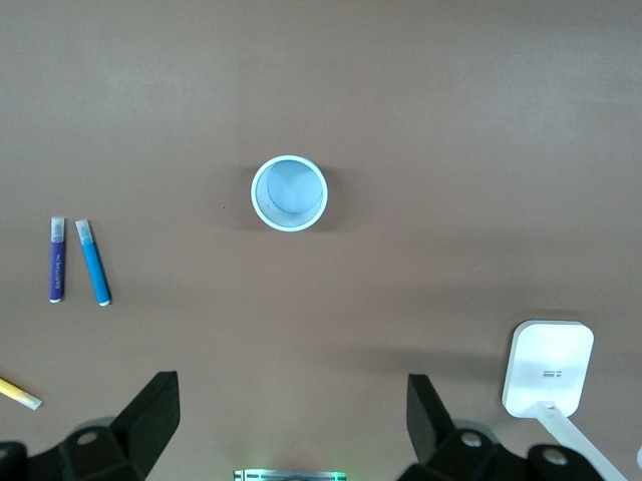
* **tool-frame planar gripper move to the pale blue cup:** left 3.3 centimeters; up 8.2 centimeters
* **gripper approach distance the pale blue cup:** 39.8 centimeters
